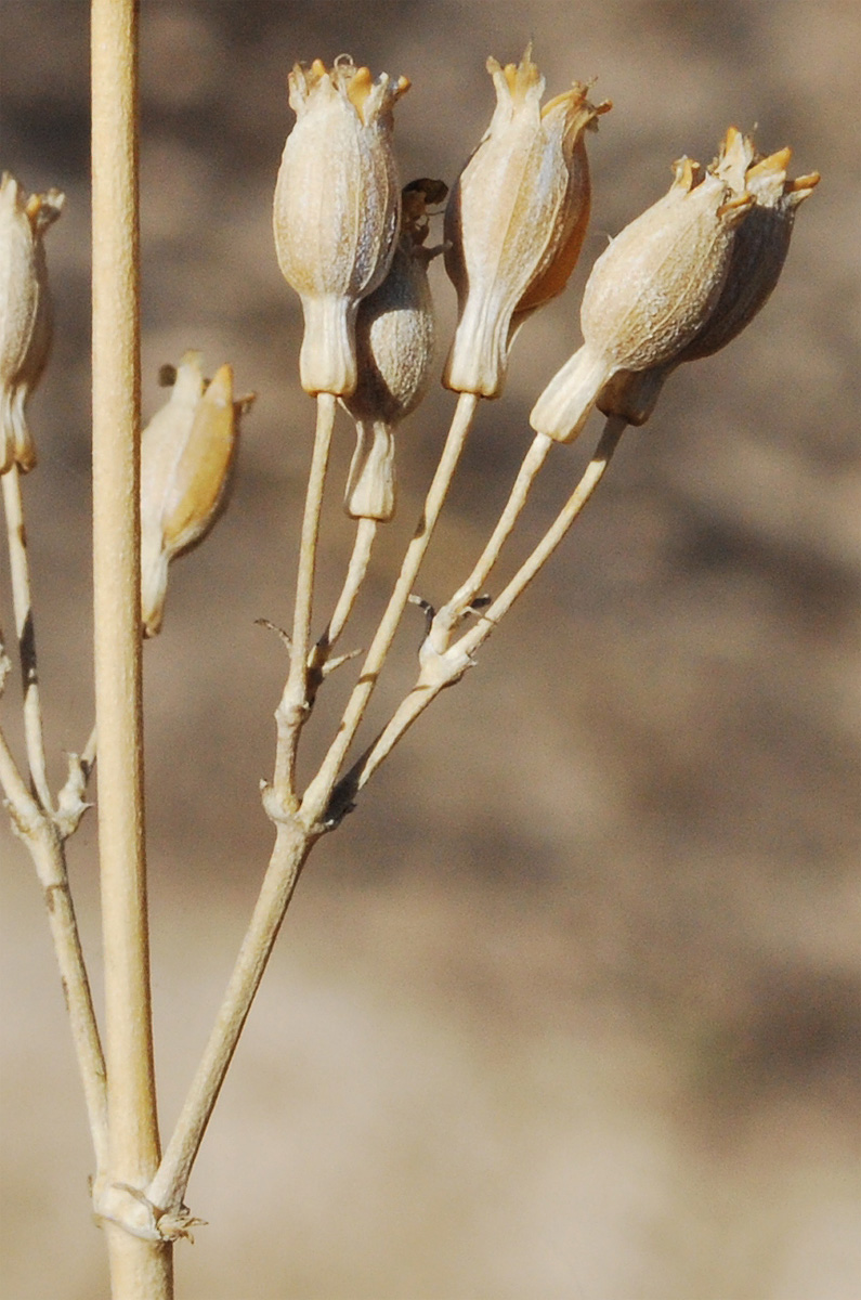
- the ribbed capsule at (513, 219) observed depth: 67 millimetres.
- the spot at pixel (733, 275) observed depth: 69 millimetres.
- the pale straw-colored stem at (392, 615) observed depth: 71 millimetres.
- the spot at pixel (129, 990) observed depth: 74 millimetres.
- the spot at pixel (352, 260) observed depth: 67 millimetres.
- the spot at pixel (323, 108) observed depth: 67 millimetres.
